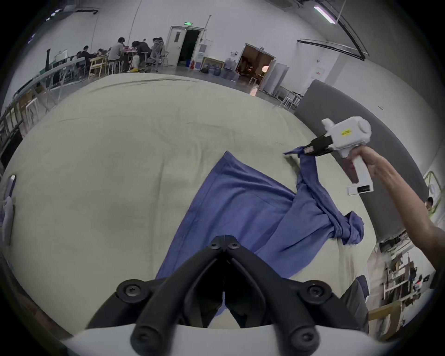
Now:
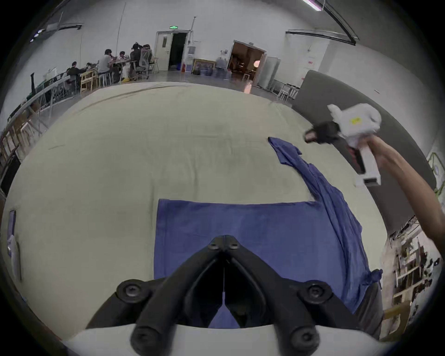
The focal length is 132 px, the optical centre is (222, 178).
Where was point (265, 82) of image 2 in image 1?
[270, 88]
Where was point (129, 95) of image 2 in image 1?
[141, 83]
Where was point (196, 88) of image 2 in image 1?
[205, 85]
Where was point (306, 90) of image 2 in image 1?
[309, 98]
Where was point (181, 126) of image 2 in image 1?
[190, 116]
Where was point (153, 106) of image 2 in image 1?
[164, 96]
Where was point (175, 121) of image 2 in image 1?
[185, 111]
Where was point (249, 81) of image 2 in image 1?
[255, 85]
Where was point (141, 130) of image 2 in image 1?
[153, 115]
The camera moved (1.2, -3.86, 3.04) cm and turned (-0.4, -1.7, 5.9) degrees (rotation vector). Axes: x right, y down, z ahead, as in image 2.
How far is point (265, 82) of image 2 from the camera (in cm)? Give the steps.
Same point in image 1: (270, 88)
Lens distortion: too large to triangulate
Depth by eye ≈ 505.4 cm
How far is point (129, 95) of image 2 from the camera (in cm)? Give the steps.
Same point in image 1: (141, 83)
Lens distortion: too large to triangulate
Depth by eye ≈ 52.0 cm
